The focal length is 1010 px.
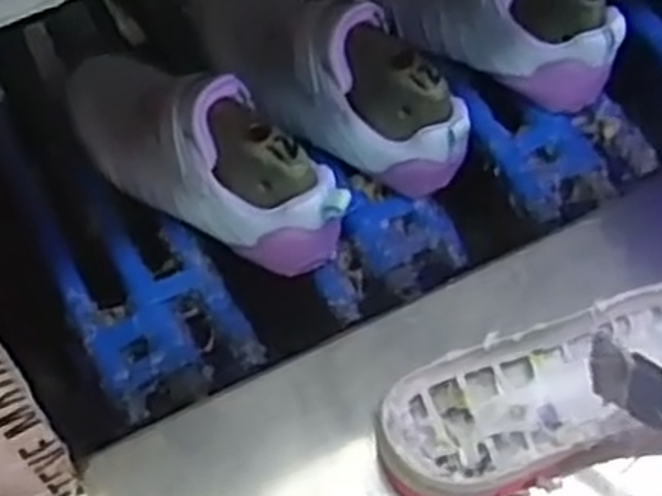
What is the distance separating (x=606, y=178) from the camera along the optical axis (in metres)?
0.65

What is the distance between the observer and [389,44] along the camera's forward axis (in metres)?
0.60

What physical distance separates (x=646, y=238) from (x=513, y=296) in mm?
90

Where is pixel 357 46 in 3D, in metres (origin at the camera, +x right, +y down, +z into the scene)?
(0.016, -0.114, 0.605)

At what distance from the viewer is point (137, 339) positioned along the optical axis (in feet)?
2.00

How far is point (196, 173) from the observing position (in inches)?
23.35

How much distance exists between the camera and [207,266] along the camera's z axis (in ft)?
2.08

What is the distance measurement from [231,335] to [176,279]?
5.4 cm

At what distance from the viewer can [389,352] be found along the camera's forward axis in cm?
56.0

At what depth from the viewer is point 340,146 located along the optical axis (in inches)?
25.32

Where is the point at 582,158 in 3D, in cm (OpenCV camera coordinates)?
(16.1, -5.5, 65.7)

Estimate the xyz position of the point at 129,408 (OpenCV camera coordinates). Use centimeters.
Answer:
(-11.8, 9.5, 58.4)

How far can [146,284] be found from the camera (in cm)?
62.7

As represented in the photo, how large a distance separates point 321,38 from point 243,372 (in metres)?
0.20

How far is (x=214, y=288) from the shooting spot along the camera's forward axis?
2.053ft

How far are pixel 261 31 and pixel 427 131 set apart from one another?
0.435 ft
